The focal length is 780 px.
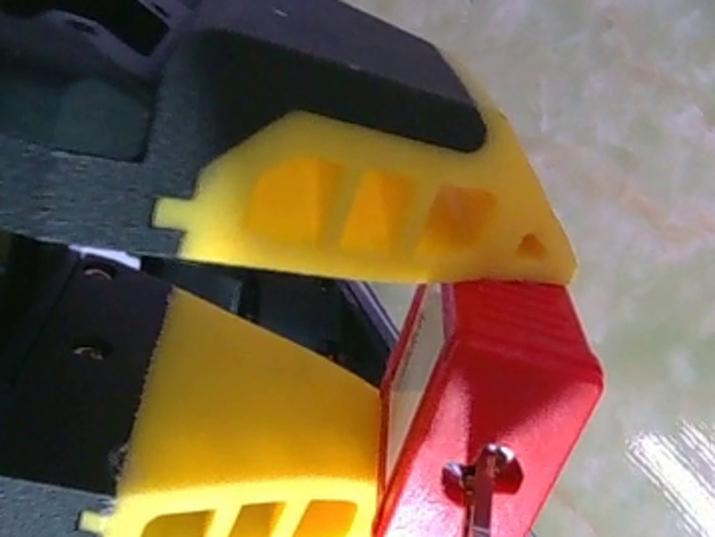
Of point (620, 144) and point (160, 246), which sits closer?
point (160, 246)

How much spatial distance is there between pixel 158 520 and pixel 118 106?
0.196 feet

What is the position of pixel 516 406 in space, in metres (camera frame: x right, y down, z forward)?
(0.020, 0.017, 0.095)

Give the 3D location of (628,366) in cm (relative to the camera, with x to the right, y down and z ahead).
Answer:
(12.0, 4.3, 33.3)

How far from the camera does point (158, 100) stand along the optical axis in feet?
0.26

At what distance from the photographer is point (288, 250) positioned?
0.09 meters

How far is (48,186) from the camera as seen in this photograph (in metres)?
0.08

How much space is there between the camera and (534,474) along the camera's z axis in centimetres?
9.9

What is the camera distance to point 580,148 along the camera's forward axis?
0.38 m

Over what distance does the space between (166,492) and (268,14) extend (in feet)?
0.20

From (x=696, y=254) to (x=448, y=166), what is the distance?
258 millimetres

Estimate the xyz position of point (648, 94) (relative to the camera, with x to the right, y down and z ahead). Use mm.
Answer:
(135, -81, 354)

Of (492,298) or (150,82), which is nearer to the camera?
(150,82)

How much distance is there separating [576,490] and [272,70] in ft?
1.01

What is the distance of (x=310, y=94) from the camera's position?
0.08 meters

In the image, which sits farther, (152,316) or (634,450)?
(634,450)

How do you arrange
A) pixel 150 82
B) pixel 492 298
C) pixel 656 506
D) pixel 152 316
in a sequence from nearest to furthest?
pixel 150 82, pixel 492 298, pixel 152 316, pixel 656 506

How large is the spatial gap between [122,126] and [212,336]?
0.06m

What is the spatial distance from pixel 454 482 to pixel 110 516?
45mm

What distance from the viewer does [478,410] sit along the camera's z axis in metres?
0.10

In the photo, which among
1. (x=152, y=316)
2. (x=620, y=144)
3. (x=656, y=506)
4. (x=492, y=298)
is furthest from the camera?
(x=620, y=144)

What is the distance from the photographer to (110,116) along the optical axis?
0.08m

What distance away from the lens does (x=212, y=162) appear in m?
0.08
